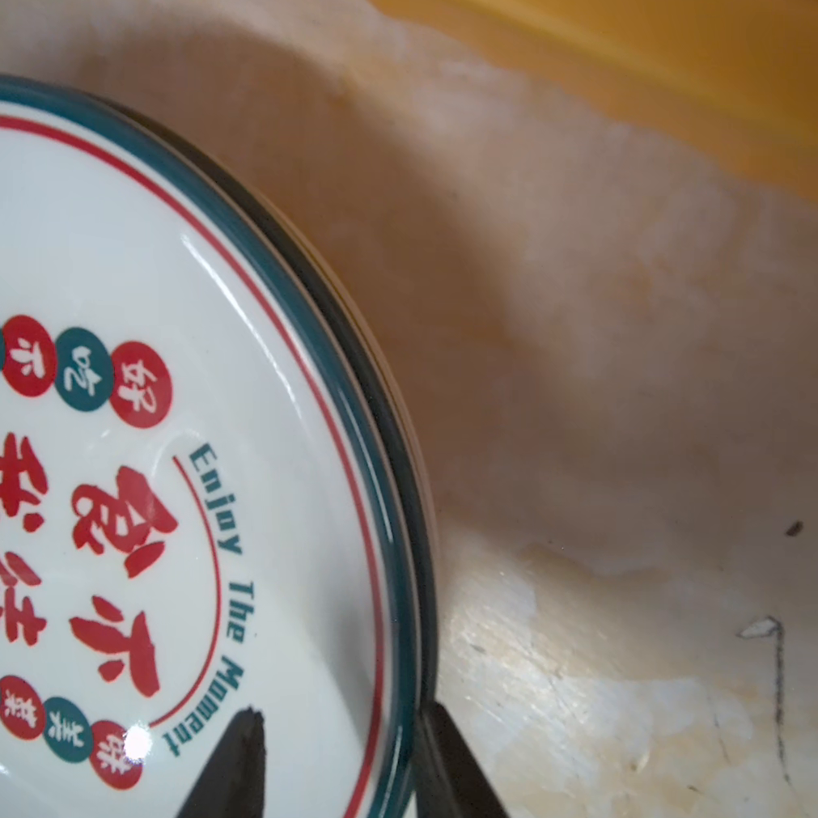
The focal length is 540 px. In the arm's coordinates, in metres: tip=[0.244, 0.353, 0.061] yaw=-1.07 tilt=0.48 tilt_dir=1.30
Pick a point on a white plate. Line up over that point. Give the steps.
White plate: pixel (79, 527)
Where the gripper would land: (353, 692)
Gap right in the image ≈ -0.073 m
Gap up in the image ≈ 0.021 m
Image right, in the arm's axes = (cos(yaw), sin(yaw)) = (cos(-1.07), sin(-1.07)) = (0.480, -0.877)
Image up, in the arm's axes = (-sin(yaw), cos(yaw)) = (0.877, 0.480)
Move = gap right * image right + gap up * image up = -0.073 * (0.480, -0.877) + 0.021 * (0.877, 0.480) = (-0.017, 0.074) m
New position = tip + move = (0.244, 0.353) + (-0.017, 0.074) = (0.227, 0.427) m
Distance to move = sqrt((-0.017)^2 + 0.074^2) = 0.076 m
Lined up before moving (within 0.02 m)? 0.076 >= 0.02, so no
